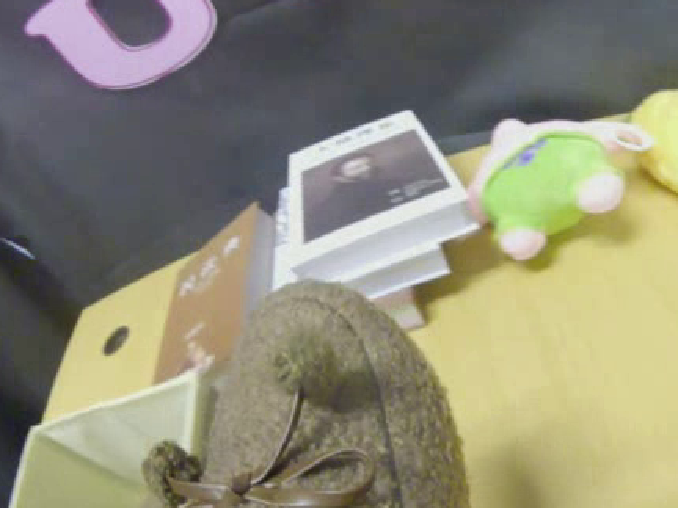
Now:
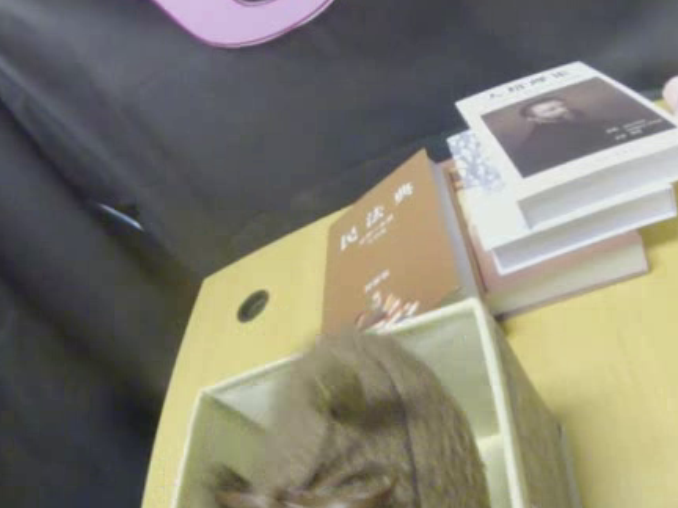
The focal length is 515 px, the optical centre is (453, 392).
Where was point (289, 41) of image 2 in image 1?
[164, 85]
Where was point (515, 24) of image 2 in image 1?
[370, 68]
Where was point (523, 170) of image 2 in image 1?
[308, 234]
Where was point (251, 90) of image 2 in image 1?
[129, 131]
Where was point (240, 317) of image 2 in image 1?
[105, 350]
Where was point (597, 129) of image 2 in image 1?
[382, 190]
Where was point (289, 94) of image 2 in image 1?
[161, 137]
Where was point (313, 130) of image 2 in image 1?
[181, 171]
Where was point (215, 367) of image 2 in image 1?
[79, 396]
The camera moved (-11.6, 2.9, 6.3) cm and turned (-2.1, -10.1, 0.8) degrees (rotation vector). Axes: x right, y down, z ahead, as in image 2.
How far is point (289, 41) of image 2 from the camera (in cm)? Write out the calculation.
Same point in image 1: (164, 85)
Lens distortion: too large to triangulate
Depth ≈ 57.3 cm
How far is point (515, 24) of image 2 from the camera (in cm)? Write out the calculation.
Same point in image 1: (370, 68)
Lens distortion: too large to triangulate
Depth ≈ 56.6 cm
